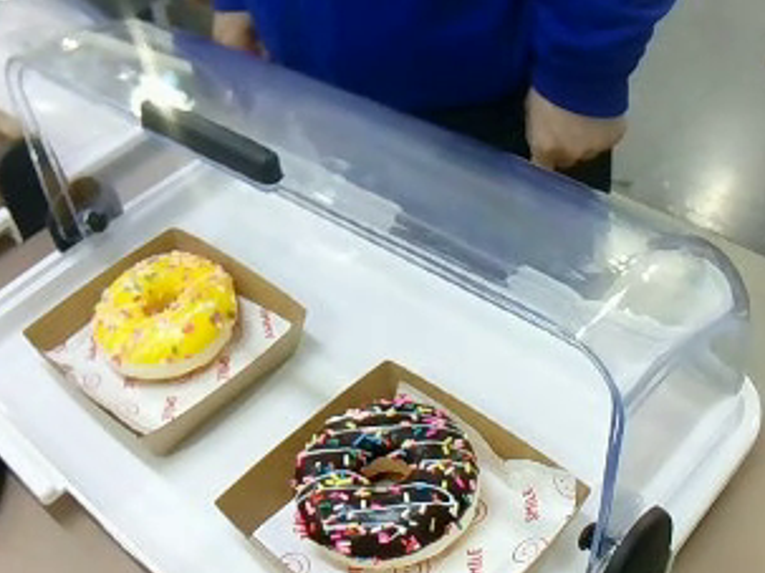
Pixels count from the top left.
Could you estimate the x, y, z coordinates of the yellow donut relative to the camera? I'd like them in millimetres, and the axes are x right, y down, z forward.
(-135, -8, 545)

